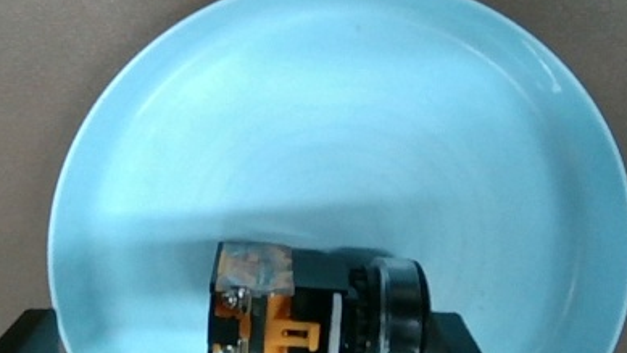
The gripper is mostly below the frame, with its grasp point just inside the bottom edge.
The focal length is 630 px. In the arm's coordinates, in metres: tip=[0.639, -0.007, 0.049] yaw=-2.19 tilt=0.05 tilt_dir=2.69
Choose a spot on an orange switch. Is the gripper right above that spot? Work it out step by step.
Orange switch: at (300, 316)
Spot straight below the gripper: (246, 313)
Offset right in the picture ≈ 0.016 m
Offset up in the picture ≈ -0.001 m
Picture right, in the arm's axes = (cos(yaw), sin(yaw)) = (cos(-2.19), sin(-2.19)) = (-0.580, -0.814)
Picture up, in the arm's axes = (-sin(yaw), cos(yaw)) = (0.814, -0.580)
Move = offset right × picture right + offset up × picture up = 0.016 × (-0.580, -0.814) + (-0.001) × (0.814, -0.580) = (-0.010, -0.012) m
New position = tip + move = (0.639, -0.007) + (-0.010, -0.012) = (0.629, -0.019) m
Distance to move = √((-0.010)² + (-0.012)²) = 0.016 m
Lined up (within 0.02 m)? 0.016 < 0.02, so yes
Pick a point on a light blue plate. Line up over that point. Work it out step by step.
Light blue plate: at (342, 103)
Spot straight below the gripper: (246, 313)
Offset right in the picture ≈ 0.031 m
Offset up in the picture ≈ 0.058 m
Picture right, in the arm's axes = (cos(yaw), sin(yaw)) = (cos(-2.19), sin(-2.19)) = (-0.580, -0.814)
Picture up, in the arm's axes = (-sin(yaw), cos(yaw)) = (0.814, -0.580)
Move = offset right × picture right + offset up × picture up = 0.031 × (-0.580, -0.814) + 0.058 × (0.814, -0.580) = (0.029, -0.059) m
New position = tip + move = (0.639, -0.007) + (0.029, -0.059) = (0.668, -0.066) m
Distance to move = √(0.029² + (-0.059)²) = 0.066 m
Already lined up (within 0.02 m)? 0.066 ≥ 0.02, so no
